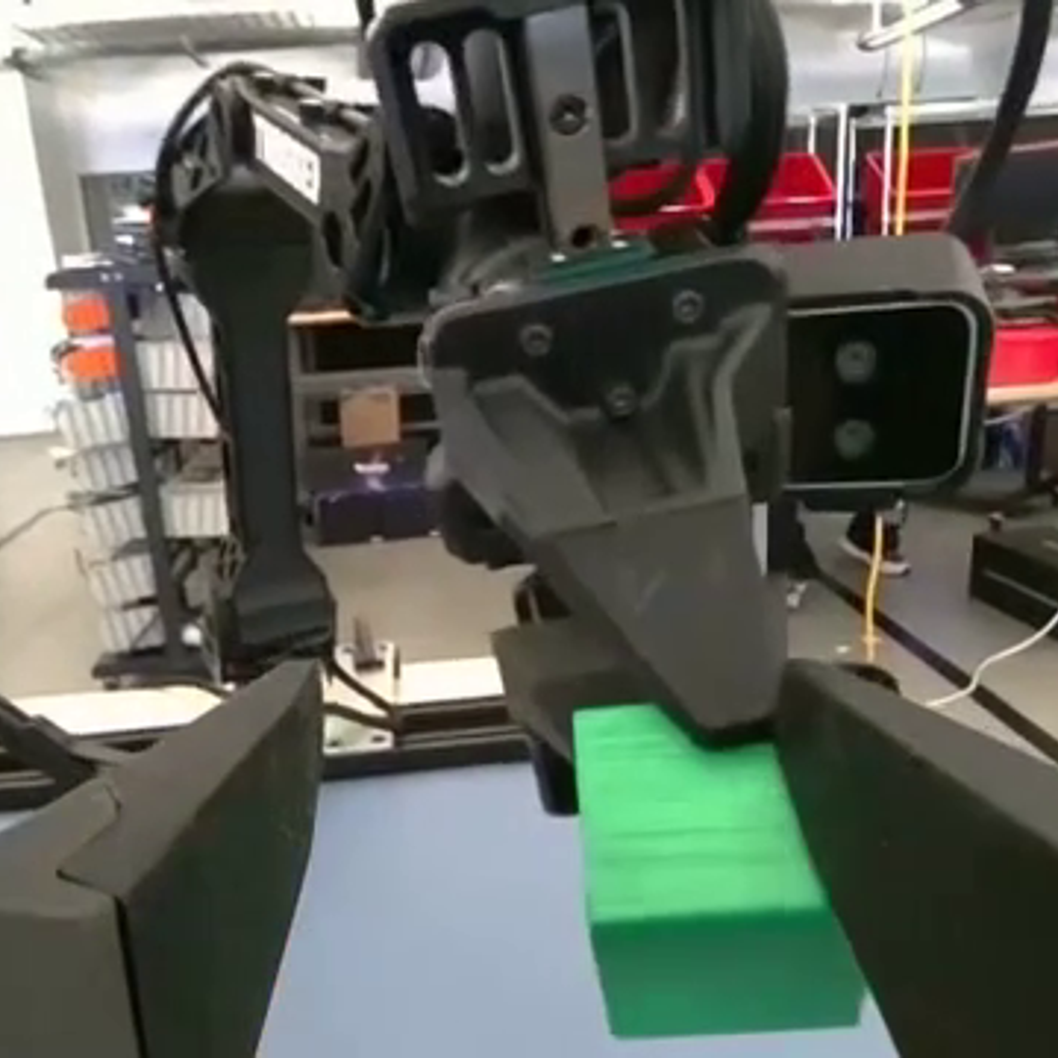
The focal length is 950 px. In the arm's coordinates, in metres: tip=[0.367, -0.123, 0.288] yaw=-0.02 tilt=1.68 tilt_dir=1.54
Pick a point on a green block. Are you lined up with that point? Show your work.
Green block: pixel (721, 944)
Going straight down, the gripper lands at: (555, 828)
Error right in the picture: about 0.016 m
Error up in the picture: about -0.012 m
Picture right, in the arm's axes = (cos(yaw), sin(yaw)) = (cos(-0.02), sin(-0.02)) = (1.000, -0.020)
Picture up, in the arm's axes = (-sin(yaw), cos(yaw)) = (0.020, 1.000)
Move = error right * picture right + error up * picture up = 0.016 * (1.000, -0.020) + (-0.012) * (0.020, 1.000) = (0.016, -0.012) m
New position = tip + move = (0.367, -0.123) + (0.016, -0.012) = (0.383, -0.135) m
Distance to move = sqrt(0.016^2 + (-0.012)^2) = 0.02000 m
Lined up (within 0.02 m)? 0.02000 >= 0.02, so no
